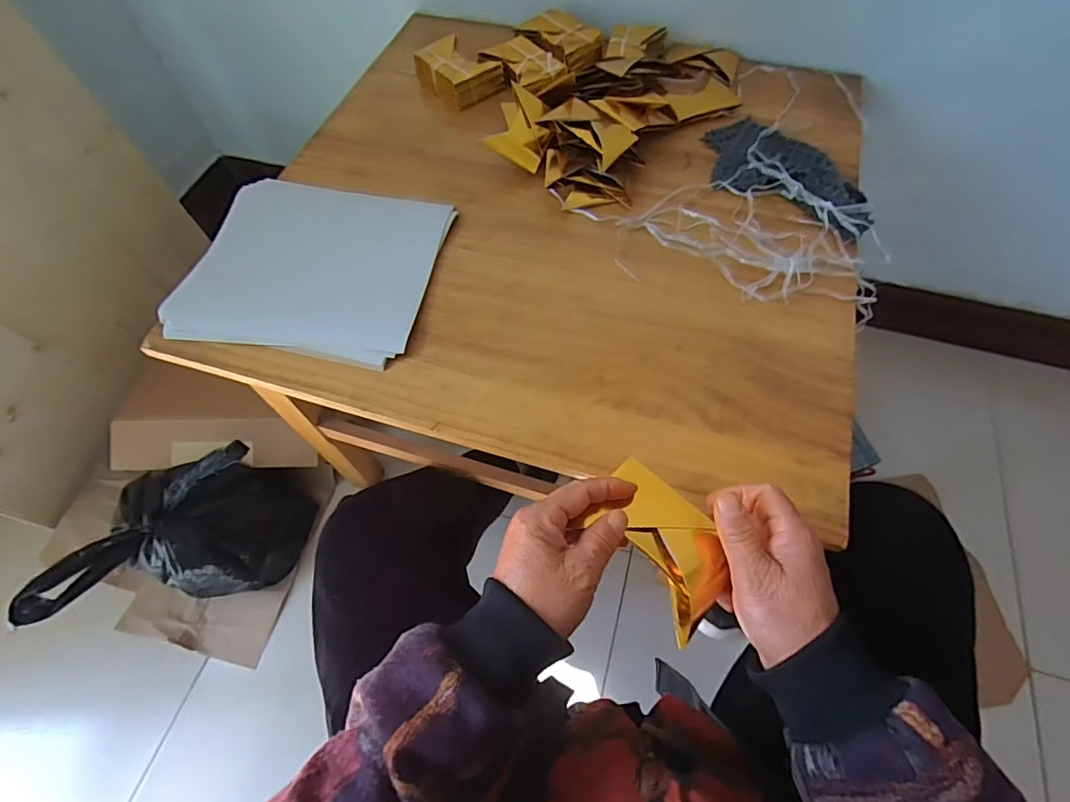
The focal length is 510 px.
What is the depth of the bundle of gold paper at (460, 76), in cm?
69.2
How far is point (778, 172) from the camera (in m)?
0.573
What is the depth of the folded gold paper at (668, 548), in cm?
33.7
